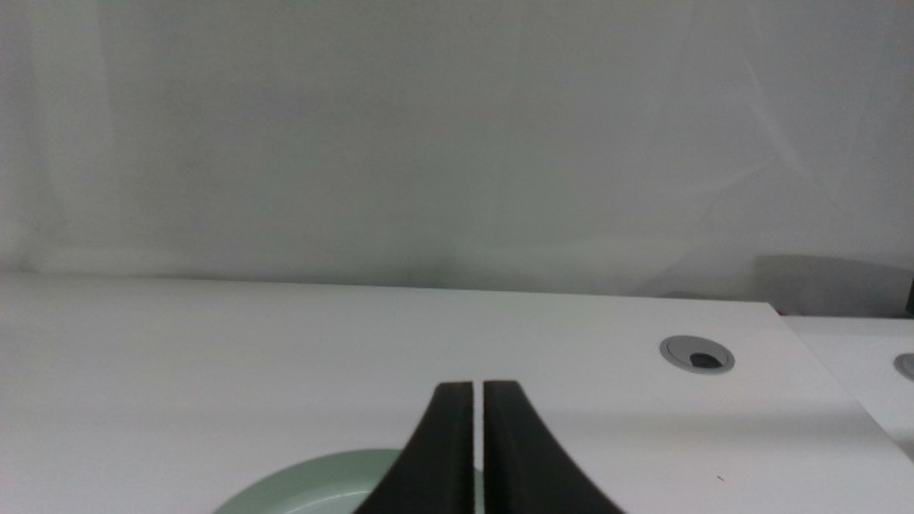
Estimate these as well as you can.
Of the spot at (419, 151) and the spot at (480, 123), the spot at (419, 151) is lower.
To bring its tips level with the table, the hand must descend 193 mm.
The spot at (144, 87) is 172 mm above the table.
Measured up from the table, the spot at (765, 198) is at 92 mm.
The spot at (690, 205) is 83 mm above the table.
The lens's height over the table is 269 mm.
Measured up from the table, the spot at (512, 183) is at 101 mm.
